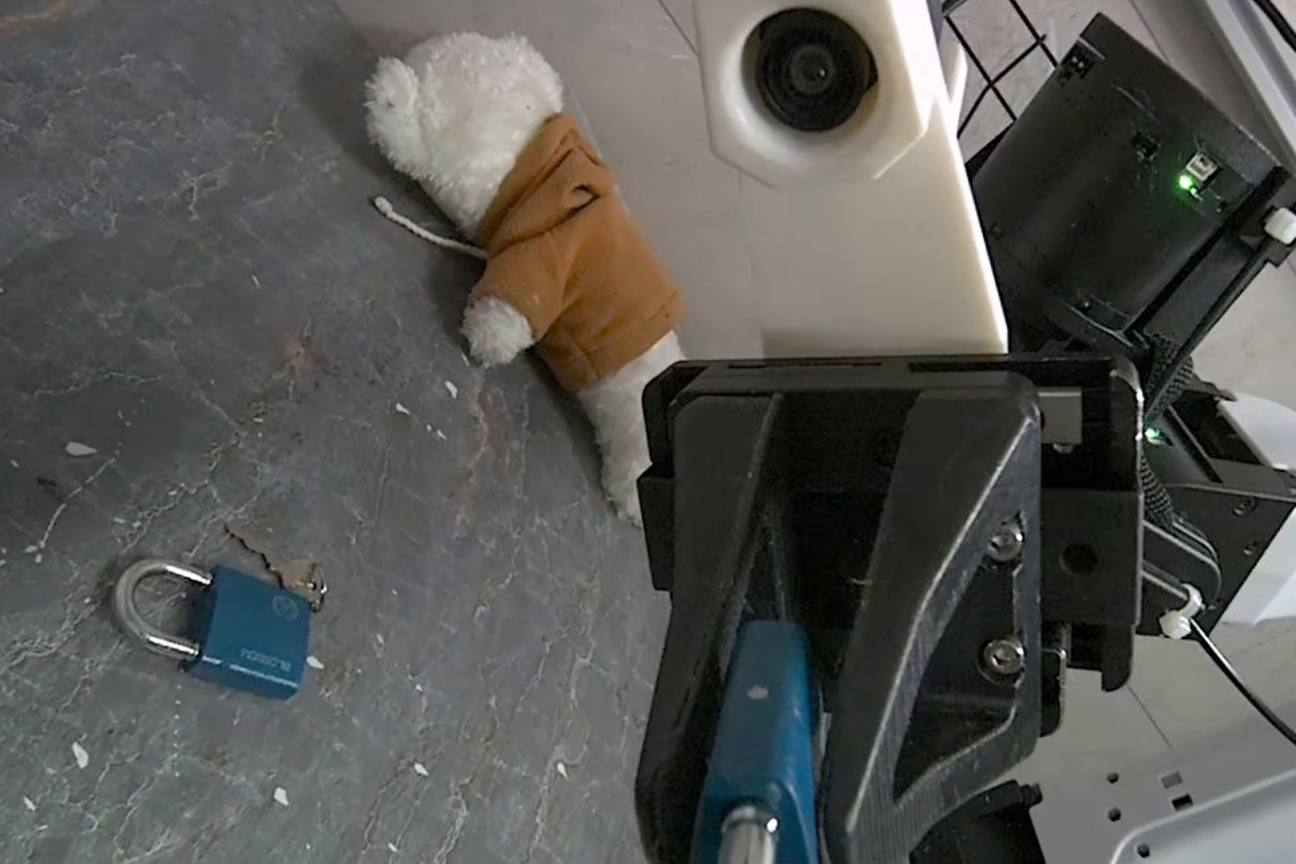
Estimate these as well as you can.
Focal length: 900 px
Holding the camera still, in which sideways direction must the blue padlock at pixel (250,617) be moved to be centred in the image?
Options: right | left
right
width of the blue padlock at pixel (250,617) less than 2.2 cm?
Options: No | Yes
No
